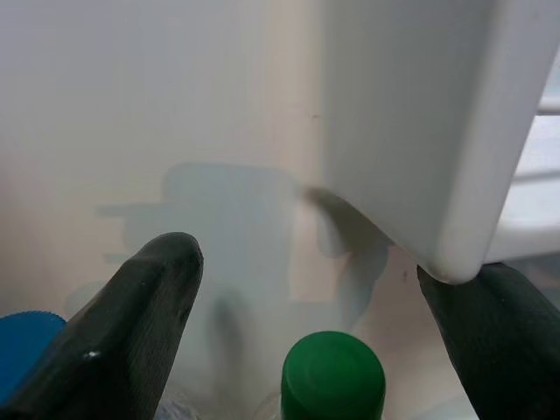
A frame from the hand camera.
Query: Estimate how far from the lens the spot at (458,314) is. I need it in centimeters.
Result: about 7.7 cm
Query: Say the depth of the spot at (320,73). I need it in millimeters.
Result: about 121 mm
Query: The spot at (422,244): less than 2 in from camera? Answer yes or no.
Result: no
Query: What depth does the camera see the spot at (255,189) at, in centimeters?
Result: about 13.6 cm
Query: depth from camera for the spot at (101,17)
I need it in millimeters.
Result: about 102 mm
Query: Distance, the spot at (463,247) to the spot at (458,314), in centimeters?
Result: about 1.8 cm
